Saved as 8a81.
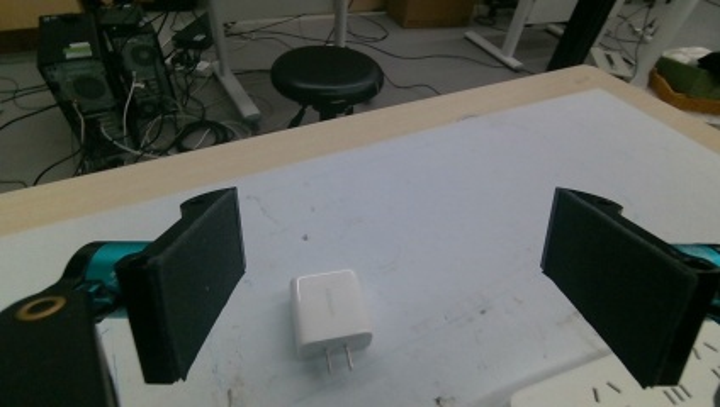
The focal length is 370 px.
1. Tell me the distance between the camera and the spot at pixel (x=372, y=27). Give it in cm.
about 233cm
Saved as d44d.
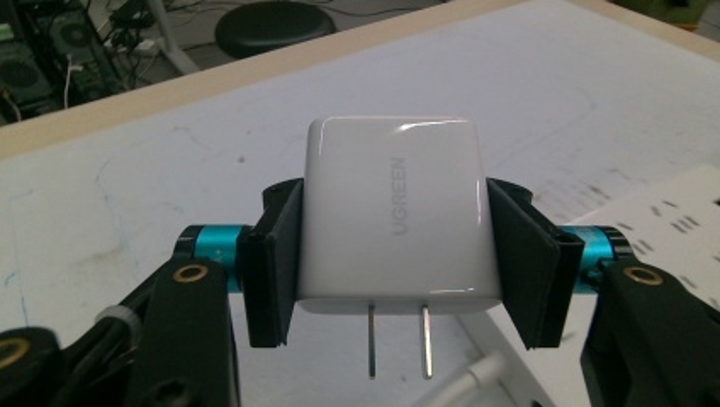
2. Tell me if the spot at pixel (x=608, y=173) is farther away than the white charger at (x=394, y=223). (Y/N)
Y
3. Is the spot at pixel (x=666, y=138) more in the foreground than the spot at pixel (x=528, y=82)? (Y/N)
Y
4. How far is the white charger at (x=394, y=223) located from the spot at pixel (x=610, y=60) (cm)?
about 46cm
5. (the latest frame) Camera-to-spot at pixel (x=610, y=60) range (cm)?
about 41cm
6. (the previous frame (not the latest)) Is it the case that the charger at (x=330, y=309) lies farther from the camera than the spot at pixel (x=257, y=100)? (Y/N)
N
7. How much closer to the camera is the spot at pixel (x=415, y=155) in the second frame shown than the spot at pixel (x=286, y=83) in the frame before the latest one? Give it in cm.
87cm
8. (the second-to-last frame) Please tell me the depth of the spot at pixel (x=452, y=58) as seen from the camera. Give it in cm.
about 214cm
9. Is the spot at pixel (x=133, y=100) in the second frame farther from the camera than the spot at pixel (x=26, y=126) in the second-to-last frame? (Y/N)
N
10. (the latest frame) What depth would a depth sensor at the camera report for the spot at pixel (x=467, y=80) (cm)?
about 37cm
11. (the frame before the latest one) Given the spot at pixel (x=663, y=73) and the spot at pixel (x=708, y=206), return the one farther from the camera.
the spot at pixel (x=663, y=73)
